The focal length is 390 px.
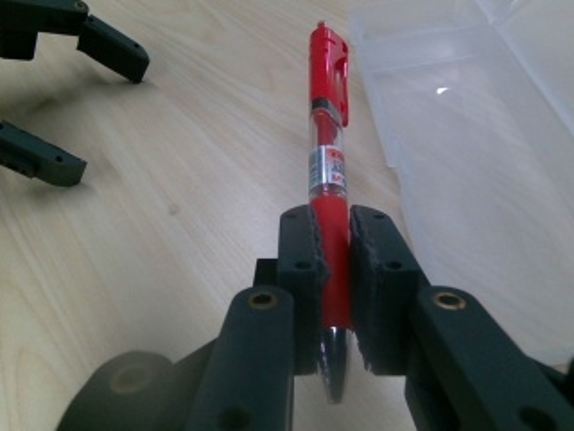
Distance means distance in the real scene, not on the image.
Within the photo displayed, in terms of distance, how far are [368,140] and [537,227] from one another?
84mm

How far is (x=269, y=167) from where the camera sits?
193 mm

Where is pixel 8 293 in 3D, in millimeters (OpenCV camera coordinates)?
(-122, 34, 172)

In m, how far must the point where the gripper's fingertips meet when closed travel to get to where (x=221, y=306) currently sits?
0.062

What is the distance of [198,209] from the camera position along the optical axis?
184mm

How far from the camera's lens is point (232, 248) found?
0.553ft

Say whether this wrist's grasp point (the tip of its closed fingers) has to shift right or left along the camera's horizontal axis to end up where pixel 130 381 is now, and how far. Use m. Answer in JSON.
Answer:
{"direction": "left", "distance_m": 0.034}

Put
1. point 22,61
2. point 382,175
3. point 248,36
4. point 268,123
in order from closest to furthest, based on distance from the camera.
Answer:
point 382,175 < point 268,123 < point 248,36 < point 22,61

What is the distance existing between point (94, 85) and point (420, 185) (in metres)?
0.218

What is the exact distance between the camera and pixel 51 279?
0.567 feet

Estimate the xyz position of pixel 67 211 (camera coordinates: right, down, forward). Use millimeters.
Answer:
(-110, -2, 196)

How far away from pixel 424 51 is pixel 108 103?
19.6 centimetres

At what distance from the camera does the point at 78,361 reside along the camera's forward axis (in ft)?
0.490

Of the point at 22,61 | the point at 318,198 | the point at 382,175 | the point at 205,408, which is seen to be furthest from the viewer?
the point at 22,61

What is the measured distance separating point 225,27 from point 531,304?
255mm

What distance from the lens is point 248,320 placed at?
0.065 m

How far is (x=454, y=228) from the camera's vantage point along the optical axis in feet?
0.518

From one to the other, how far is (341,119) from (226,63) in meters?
0.150

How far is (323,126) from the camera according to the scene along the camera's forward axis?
11.8 cm

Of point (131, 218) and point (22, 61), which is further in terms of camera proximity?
point (22, 61)

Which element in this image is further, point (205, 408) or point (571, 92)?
point (571, 92)

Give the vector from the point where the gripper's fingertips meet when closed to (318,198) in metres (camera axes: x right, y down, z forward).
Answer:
(-0.004, -0.013, -0.011)

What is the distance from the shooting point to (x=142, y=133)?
0.222m

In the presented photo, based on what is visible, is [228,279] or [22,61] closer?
[228,279]

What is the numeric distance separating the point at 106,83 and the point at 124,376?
248 millimetres

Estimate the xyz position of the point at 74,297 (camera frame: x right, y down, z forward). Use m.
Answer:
(-0.090, 0.035, 0.166)

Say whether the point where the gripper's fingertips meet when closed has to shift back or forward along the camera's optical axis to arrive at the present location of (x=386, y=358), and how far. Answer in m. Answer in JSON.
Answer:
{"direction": "back", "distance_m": 0.034}
